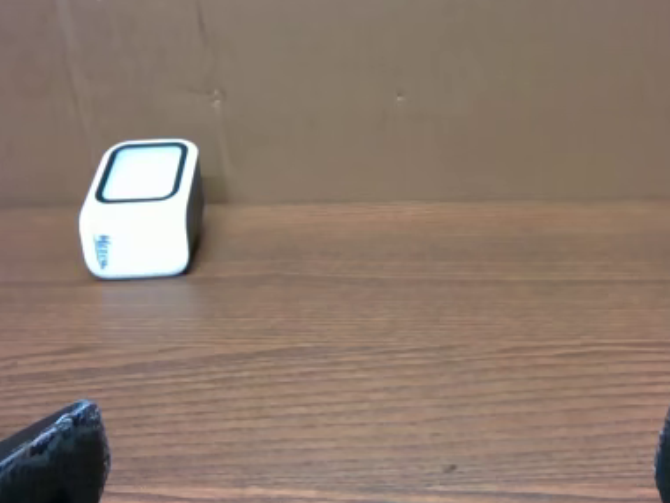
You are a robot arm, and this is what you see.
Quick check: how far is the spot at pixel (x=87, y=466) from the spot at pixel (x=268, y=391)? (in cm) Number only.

28.9

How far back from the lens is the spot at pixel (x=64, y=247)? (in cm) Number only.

57.9

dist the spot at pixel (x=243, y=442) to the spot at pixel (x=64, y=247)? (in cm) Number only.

33.9

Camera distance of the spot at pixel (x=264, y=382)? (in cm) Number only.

38.5

